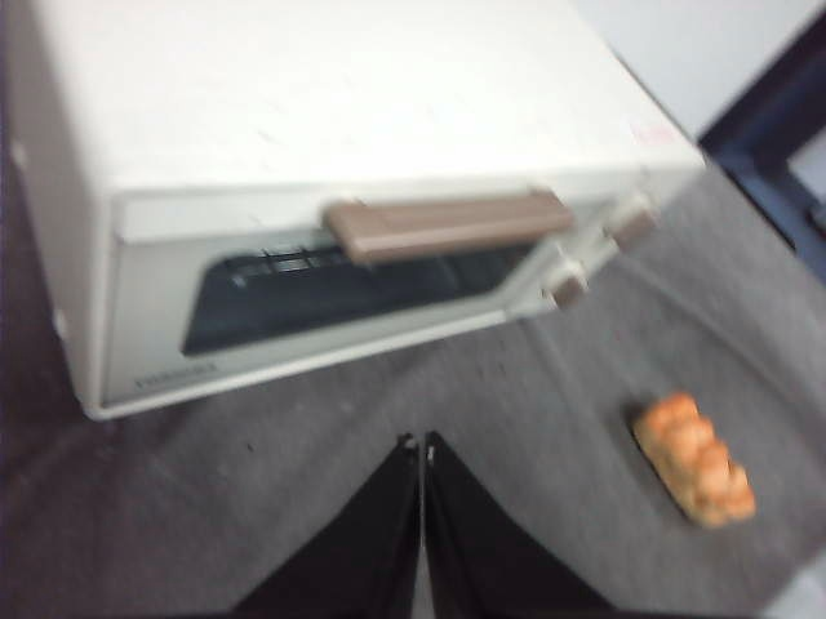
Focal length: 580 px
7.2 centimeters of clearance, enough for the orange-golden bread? yes
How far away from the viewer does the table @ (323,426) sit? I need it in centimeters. 38.7 centimeters
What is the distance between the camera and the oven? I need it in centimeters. 22.8 centimeters
